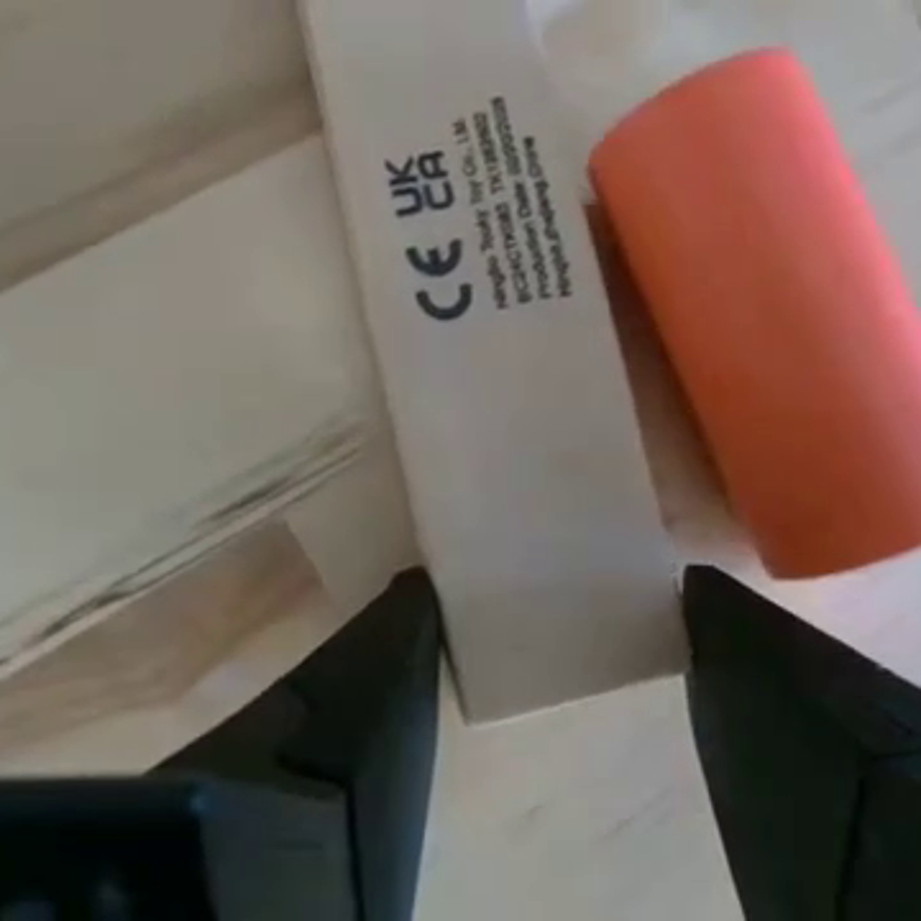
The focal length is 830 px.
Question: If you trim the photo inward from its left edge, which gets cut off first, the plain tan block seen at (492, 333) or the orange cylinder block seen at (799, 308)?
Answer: the plain tan block

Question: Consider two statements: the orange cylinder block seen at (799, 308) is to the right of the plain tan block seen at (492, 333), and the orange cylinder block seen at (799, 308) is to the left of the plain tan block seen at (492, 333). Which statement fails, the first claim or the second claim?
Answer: the second claim

